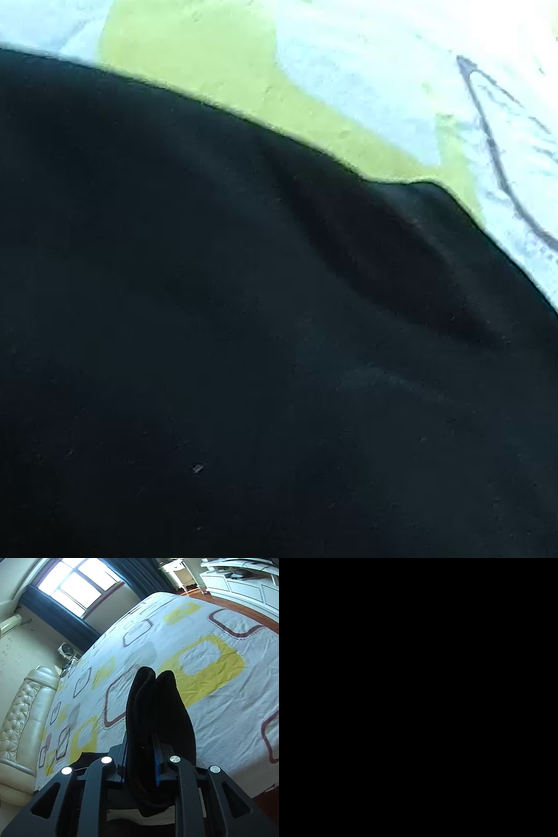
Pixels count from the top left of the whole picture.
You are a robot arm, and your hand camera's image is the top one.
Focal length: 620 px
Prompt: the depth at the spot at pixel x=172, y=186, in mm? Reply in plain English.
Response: The spot at pixel x=172, y=186 is at a depth of 173 millimeters.

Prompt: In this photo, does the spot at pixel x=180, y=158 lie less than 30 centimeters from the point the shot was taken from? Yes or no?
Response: Yes.

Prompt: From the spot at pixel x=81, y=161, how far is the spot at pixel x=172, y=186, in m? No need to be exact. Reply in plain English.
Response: The segment joining the spot at pixel x=81, y=161 and the spot at pixel x=172, y=186 has a length of 0.03 meters.

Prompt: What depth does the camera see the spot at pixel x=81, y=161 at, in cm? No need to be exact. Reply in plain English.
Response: The camera is separated from the spot at pixel x=81, y=161 by 16 centimeters.

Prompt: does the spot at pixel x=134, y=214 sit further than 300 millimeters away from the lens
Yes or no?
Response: No.

